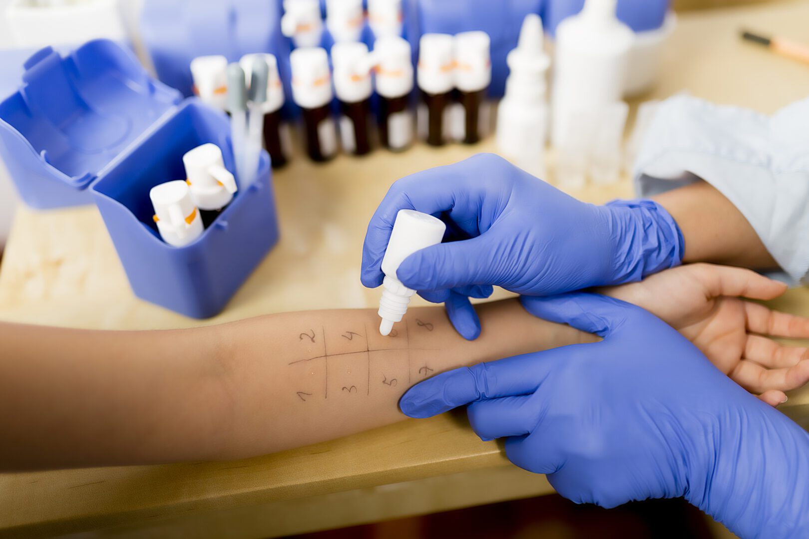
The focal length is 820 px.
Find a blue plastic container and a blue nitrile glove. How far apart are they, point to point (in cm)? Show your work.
Blue plastic container: at (216, 245), depth ≈ 44.6 cm
Blue nitrile glove: at (517, 238), depth ≈ 41.5 cm
Gap across the image ≈ 15.9 cm
Depth gap = 44.6 - 41.5 = 3.1 cm
Total distance = sqrt(gap across the image^2 + depth gap^2) = sqrt(15.9^2 + 3.1^2) = 16.2 cm
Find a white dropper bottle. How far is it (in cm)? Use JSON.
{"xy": [526, 99], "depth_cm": 54.6}
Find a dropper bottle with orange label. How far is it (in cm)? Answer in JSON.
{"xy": [394, 91], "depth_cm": 53.8}
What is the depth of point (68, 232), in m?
0.52
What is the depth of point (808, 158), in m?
0.48
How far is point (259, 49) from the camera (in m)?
0.54
